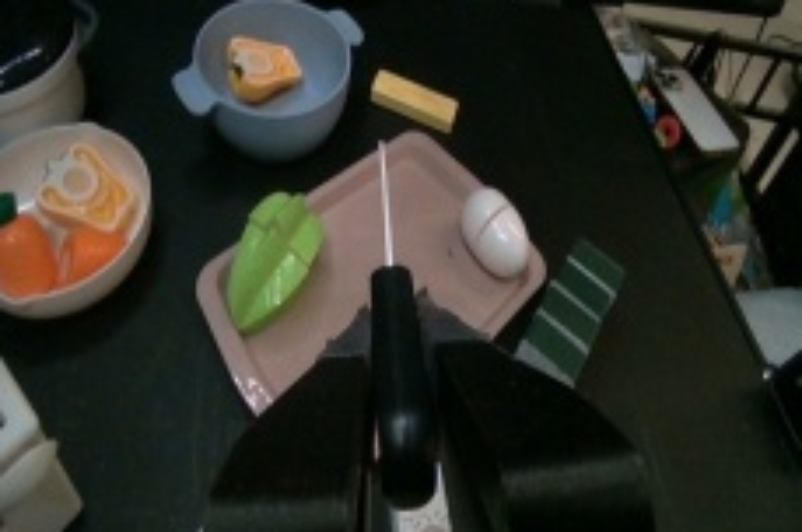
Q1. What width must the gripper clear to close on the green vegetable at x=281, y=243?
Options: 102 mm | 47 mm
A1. 47 mm

